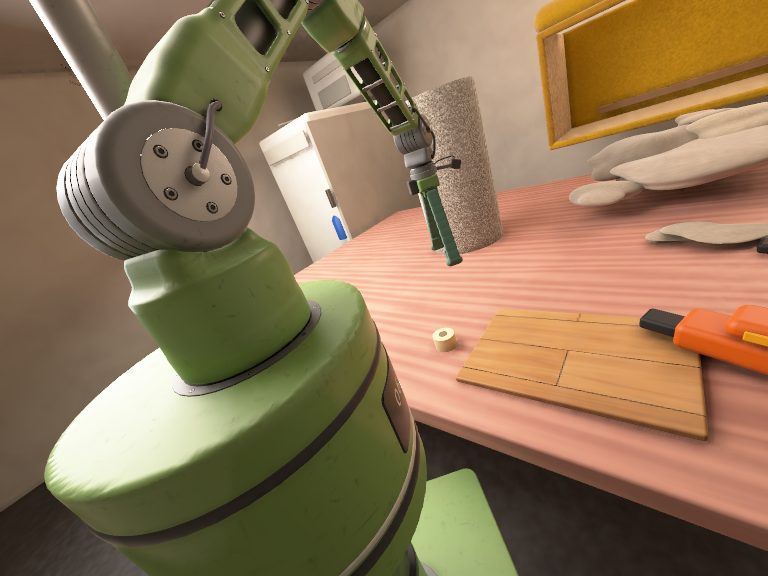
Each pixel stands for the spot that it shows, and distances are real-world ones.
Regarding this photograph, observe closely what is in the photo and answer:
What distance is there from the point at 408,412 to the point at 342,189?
276.0 centimetres

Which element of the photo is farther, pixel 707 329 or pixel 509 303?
pixel 509 303

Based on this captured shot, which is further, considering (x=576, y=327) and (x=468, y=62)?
(x=468, y=62)

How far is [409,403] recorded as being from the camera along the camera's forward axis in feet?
2.75

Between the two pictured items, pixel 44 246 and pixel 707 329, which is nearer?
pixel 707 329

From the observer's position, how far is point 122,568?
151.8 centimetres

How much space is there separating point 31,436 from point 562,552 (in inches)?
137.75

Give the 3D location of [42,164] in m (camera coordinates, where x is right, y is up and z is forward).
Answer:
(-2.585, 0.935, 2.351)

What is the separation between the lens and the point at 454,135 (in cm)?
142.3

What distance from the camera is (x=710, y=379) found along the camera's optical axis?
0.63 meters

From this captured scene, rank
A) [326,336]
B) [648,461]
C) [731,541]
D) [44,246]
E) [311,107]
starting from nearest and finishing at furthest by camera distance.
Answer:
[326,336]
[648,461]
[731,541]
[44,246]
[311,107]

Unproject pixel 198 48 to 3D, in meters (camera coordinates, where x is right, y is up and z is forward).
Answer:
(-0.172, 0.222, 0.288)

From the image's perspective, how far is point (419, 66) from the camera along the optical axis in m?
3.68

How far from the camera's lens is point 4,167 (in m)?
2.22

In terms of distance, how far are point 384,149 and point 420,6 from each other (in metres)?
1.62

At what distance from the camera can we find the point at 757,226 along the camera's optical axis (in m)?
0.98

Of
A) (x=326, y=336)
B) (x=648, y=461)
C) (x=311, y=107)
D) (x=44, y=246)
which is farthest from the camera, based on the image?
(x=311, y=107)

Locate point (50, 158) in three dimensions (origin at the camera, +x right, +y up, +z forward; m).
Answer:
(-2.556, 0.993, 2.381)

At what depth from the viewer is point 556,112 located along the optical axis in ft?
7.55

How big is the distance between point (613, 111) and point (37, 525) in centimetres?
500.0

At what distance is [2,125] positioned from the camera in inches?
86.87

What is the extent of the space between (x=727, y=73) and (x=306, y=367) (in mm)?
3239

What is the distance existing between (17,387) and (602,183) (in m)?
3.98
